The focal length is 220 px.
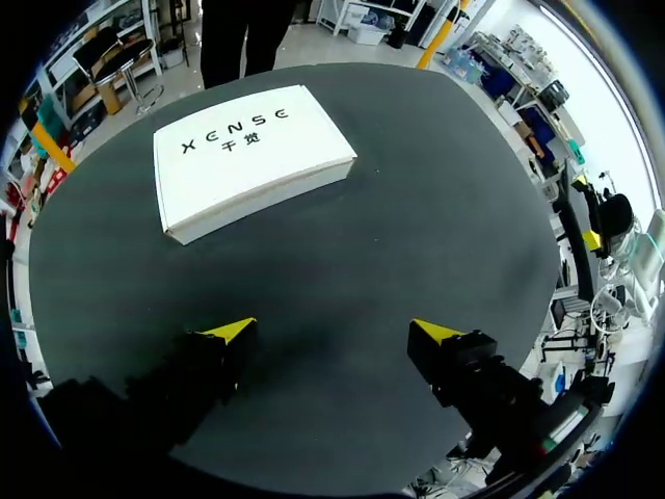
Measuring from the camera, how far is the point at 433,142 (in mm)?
317

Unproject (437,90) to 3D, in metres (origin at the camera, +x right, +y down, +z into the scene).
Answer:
(0.255, -0.377, 0.398)

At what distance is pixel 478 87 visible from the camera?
2.45 m

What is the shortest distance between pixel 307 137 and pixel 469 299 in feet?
0.91

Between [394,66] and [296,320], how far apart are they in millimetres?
566

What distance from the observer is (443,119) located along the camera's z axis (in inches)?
13.91

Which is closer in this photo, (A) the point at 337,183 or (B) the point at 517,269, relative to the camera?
(A) the point at 337,183

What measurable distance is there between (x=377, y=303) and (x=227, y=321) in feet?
0.49

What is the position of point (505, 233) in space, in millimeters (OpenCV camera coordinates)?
(306, -19, 304)

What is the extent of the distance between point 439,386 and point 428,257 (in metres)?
0.20

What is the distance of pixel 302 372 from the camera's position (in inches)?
7.12

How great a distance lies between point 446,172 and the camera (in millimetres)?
301

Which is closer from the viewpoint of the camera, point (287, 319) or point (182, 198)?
point (182, 198)

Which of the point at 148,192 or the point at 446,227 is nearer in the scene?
the point at 148,192

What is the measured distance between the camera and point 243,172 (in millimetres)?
175

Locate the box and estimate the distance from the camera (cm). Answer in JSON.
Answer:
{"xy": [247, 158], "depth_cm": 18.0}

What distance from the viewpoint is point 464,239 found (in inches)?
10.69

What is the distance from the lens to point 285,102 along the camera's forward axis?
8.30 inches
